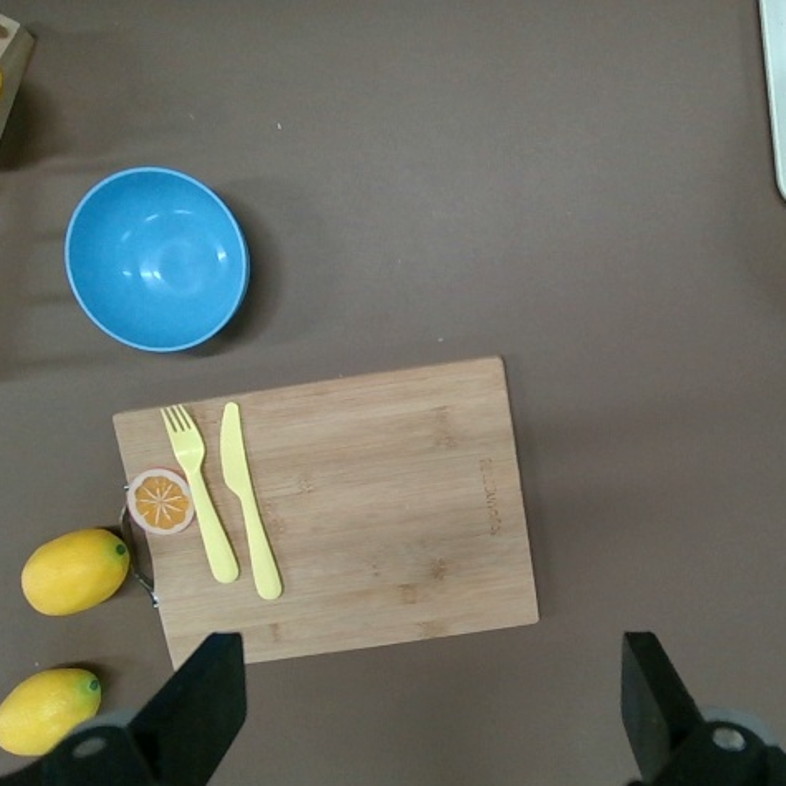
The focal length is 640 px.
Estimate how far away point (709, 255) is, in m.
0.530
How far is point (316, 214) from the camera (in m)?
0.521
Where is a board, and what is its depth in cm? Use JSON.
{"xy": [371, 513], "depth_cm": 54.7}
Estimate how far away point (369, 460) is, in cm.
54.0
